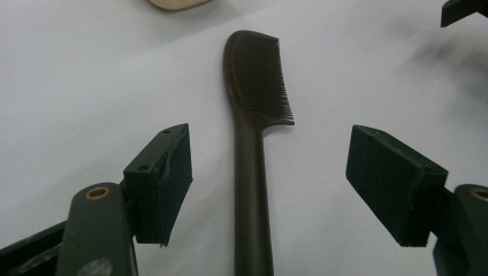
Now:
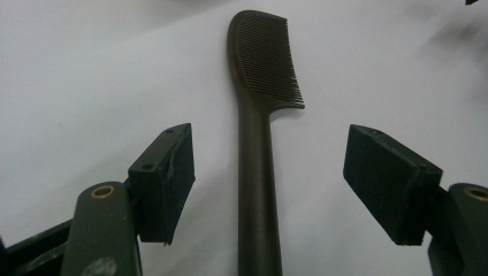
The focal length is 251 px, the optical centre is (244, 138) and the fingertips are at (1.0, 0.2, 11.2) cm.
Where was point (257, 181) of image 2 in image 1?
[251, 194]
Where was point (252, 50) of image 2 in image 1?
[247, 69]
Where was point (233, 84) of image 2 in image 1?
[228, 102]
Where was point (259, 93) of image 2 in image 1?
[252, 111]
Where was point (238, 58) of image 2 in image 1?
[234, 77]
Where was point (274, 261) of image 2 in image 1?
[267, 268]
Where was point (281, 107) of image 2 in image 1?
[273, 124]
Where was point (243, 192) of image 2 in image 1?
[238, 204]
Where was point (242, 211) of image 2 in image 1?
[237, 221]
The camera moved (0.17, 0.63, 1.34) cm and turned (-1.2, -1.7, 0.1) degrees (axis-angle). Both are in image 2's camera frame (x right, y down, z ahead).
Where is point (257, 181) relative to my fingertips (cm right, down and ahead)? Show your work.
Same point in image 1: (251, 194)
Lens distortion: small
Corrected for the turn = (251, 194) rotated by (1.2, 1.7, -0.1) degrees = (259, 189)
Shift in y = 189 - 181 = 8 px, too small to triangulate
Depth by eye: about 12.7 cm
Right of the camera = (x - centre x) * depth / focal length = (257 - 244) * 12.7 / 251 = 0.7 cm
Down from the camera = (y - centre y) * depth / focal length = (181 - 138) * 12.7 / 251 = 2.2 cm
Offset = (right, down, depth) - fingertips = (0.7, 2.2, 12.7) - (1.0, 0.2, 11.2) = (-0.3, 2.0, 1.5) cm
If I closed now, would that point be between the fingertips? no
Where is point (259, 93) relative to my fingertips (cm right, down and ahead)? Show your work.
Same point in image 1: (252, 111)
Lens distortion: small
Corrected for the turn = (252, 111) rotated by (1.2, 1.7, -0.1) degrees = (259, 106)
Shift in y = 106 - 93 = 13 px
Pixels from centre = 106 - 138 = -32 px
Depth = (focal length * move down - pixels from centre * move ahead) / shift = (251 * 0.63 - (-32) * 1.34) / 13 = (158.13 - (-42.88)) / 13 = 201.01 / 13 = 15.5 cm
Right of the camera = (x - centre x) * depth / focal length = (259 - 244) * 15.5 / 251 = 0.9 cm
Down from the camera = (y - centre y) * depth / focal length = (93 - 138) * 15.5 / 251 = -2.8 cm
Offset = (right, down, depth) - fingertips = (0.9, -2.8, 15.5) - (1.0, 0.2, 11.2) = (-0.1, -3.0, 4.3) cm
If I closed now, would that point be between the fingertips? no
